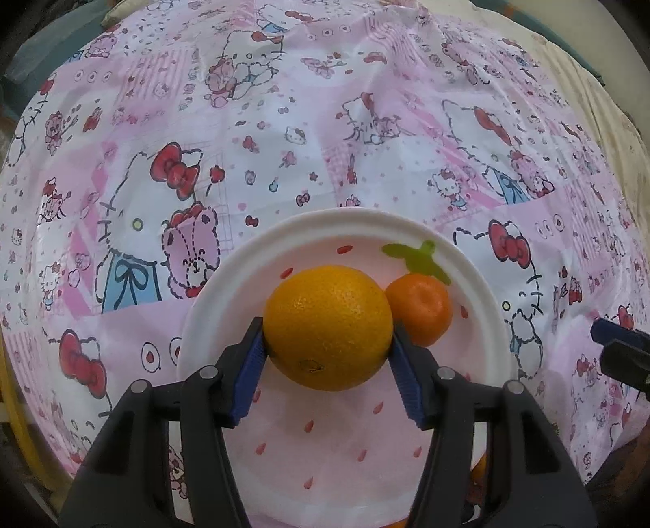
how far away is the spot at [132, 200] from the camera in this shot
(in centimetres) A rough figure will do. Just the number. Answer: 14
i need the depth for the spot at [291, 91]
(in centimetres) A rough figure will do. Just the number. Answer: 18
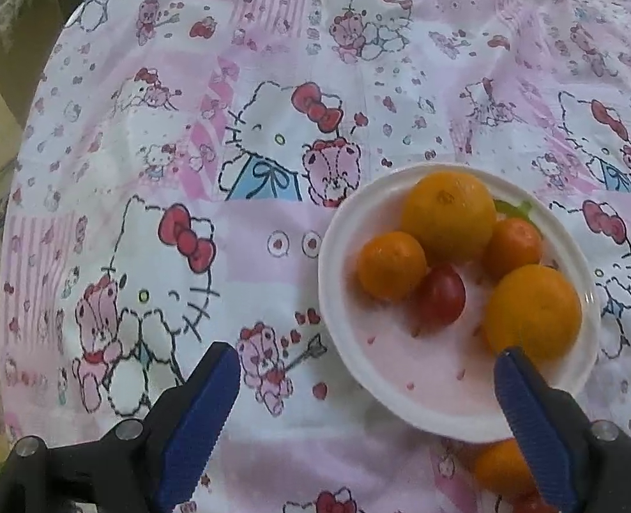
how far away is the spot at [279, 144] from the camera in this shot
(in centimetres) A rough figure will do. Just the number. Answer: 29
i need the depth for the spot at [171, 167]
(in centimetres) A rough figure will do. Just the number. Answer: 26
